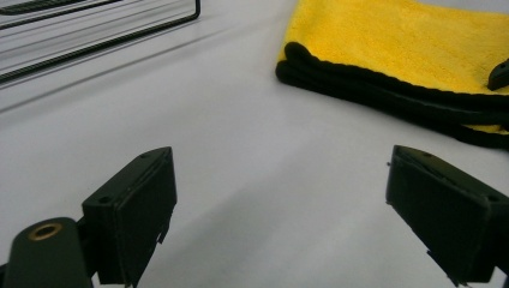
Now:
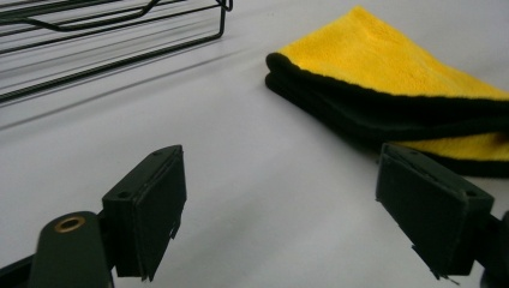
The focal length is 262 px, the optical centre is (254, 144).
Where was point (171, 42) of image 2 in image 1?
[143, 25]
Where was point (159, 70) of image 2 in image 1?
[130, 56]
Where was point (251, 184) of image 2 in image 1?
[233, 174]
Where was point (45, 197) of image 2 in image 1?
[4, 201]
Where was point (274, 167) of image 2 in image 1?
[257, 154]
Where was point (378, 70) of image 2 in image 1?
[367, 44]
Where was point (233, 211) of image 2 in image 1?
[214, 205]
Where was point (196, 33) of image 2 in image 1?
[171, 14]
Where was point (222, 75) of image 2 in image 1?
[200, 58]
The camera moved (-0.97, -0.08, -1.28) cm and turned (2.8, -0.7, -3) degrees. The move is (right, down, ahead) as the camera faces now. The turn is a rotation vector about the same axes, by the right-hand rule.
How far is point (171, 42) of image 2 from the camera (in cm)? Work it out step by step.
Same point in image 1: (143, 25)
Lens distortion: small
Corrected for the turn = (143, 25) rotated by (-2.8, 0.7, 3) degrees = (155, 35)
Disparity in x = 155 - 171 = -16 px
Pixels from centre = 155 - 254 = -99 px
Depth = (focal length · move right - pixels from centre · move ahead) / disparity = (262 · (-0.97) - (-99) · (-1.28)) / (-16) = (-254.14 - 126.72) / (-16) = -380.86 / (-16) = 23.8 cm
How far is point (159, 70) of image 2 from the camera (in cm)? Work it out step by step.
Same point in image 1: (130, 56)
Lens distortion: small
Corrected for the turn = (130, 56) rotated by (-2.8, 0.7, 3) degrees = (140, 64)
Disparity in x = 140 - 159 = -19 px
Pixels from centre = 140 - 254 = -114 px
Depth = (focal length · move right - pixels from centre · move ahead) / disparity = (262 · (-0.97) - (-114) · (-1.28)) / (-19) = (-254.14 - 145.92) / (-19) = -400.06 / (-19) = 21.1 cm
